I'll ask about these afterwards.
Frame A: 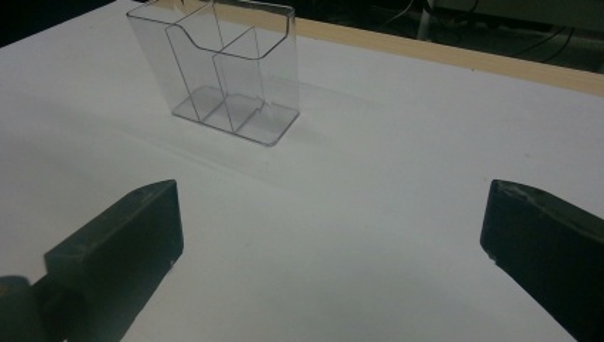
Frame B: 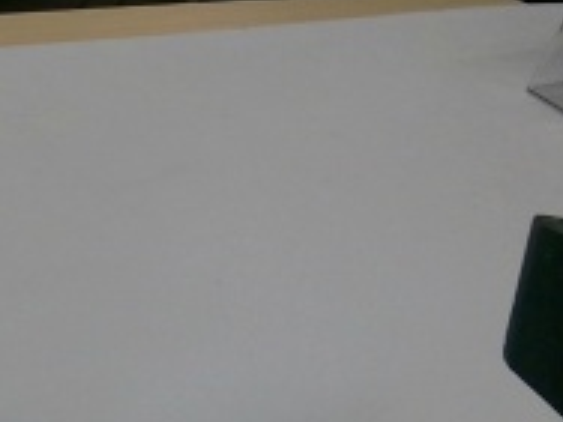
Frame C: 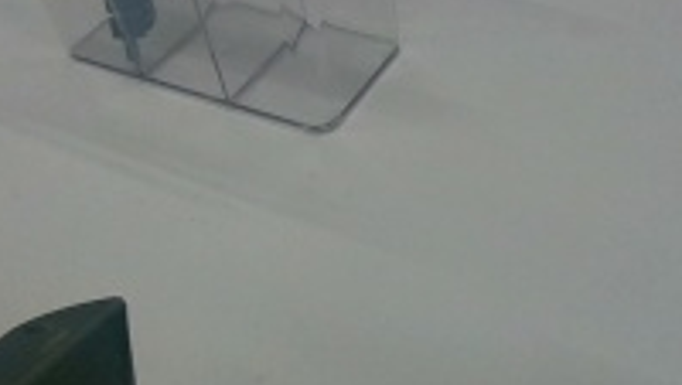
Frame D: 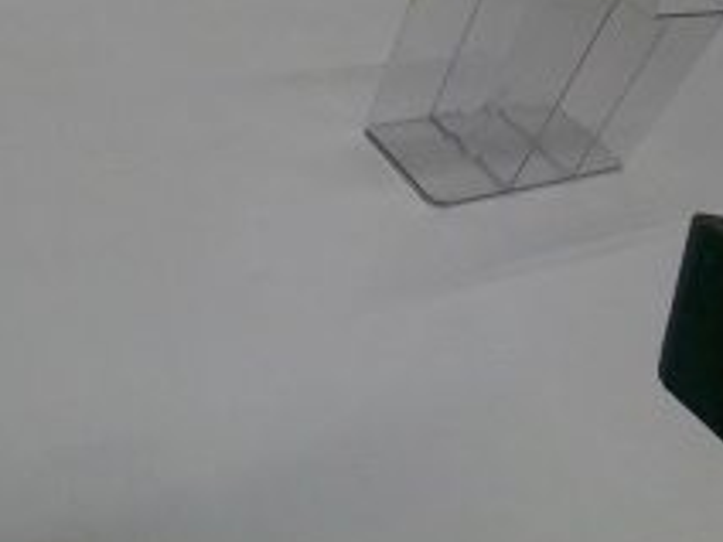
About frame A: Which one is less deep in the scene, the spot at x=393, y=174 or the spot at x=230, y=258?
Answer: The spot at x=230, y=258
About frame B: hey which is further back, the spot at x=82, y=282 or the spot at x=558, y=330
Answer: The spot at x=82, y=282
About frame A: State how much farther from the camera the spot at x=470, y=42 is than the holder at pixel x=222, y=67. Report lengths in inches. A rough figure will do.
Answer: 55in
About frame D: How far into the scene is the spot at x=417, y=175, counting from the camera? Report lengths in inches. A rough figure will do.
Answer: 13in
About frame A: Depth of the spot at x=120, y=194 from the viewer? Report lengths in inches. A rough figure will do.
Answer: 10in
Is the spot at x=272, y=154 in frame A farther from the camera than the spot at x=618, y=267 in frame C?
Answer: Yes
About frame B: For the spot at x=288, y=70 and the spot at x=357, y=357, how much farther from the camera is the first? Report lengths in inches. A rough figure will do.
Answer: 8in
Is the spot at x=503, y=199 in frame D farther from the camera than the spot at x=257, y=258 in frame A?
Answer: Yes
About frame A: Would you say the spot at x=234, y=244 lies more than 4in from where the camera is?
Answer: Yes
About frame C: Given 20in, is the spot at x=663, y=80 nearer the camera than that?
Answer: Yes
